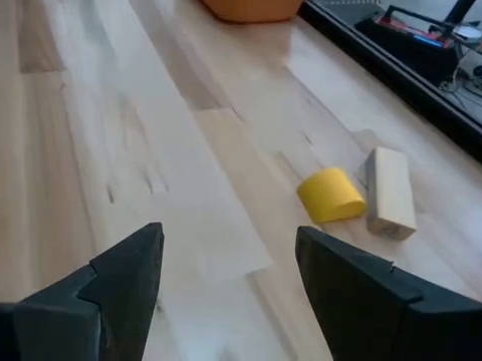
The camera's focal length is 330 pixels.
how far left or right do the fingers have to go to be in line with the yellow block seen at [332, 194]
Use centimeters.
Looks like 7.5 cm to the right.
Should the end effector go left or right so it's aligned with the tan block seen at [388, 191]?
Looks like right.
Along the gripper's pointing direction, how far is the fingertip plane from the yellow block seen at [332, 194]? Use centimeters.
10.2 cm ahead.
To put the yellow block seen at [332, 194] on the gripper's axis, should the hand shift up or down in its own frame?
It's down in the gripper's frame.
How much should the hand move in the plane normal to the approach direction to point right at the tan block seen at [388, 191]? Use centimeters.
Go 11.7 cm to the right and 2.8 cm down.
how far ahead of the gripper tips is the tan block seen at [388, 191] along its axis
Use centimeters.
11.2 cm more.
